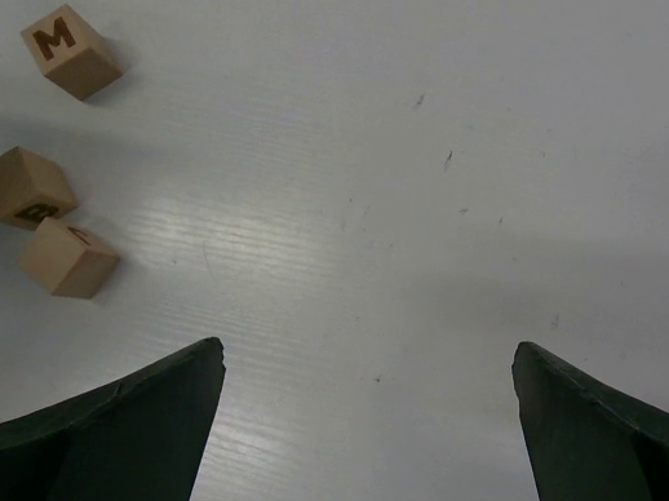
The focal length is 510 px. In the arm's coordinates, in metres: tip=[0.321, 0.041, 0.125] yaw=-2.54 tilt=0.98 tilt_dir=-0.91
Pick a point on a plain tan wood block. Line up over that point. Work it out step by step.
Plain tan wood block: pixel (71, 53)
Spot straight below the gripper: (397, 348)
Offset right in the image ~ -0.167 m
Offset up in the image ~ 0.151 m
Image right, in the arm's axes = (cos(yaw), sin(yaw)) = (cos(-2.54), sin(-2.54)) = (-0.824, -0.566)
Image up, in the arm's axes = (-sin(yaw), cos(yaw)) = (0.566, -0.824)
Move = offset right * image right + offset up * image up = -0.167 * (-0.824, -0.566) + 0.151 * (0.566, -0.824) = (0.223, -0.030) m
Goal = tip + move = (0.321, 0.041) + (0.223, -0.030) = (0.544, 0.011) m
Distance to move = sqrt(0.223**2 + (-0.030)**2) = 0.225 m
Lined up already (within 0.02 m)? 0.225 >= 0.02, so no
